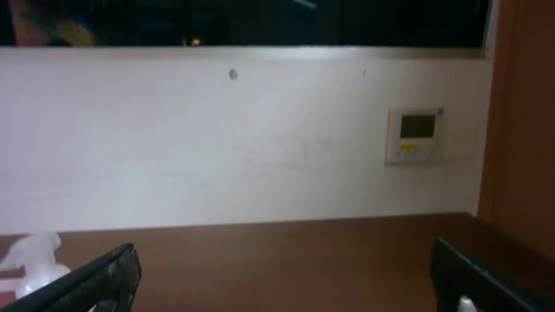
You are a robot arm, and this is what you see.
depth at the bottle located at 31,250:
26.0 cm
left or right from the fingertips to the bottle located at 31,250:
left
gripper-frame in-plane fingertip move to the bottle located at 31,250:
left 22.7 cm, down 11.8 cm
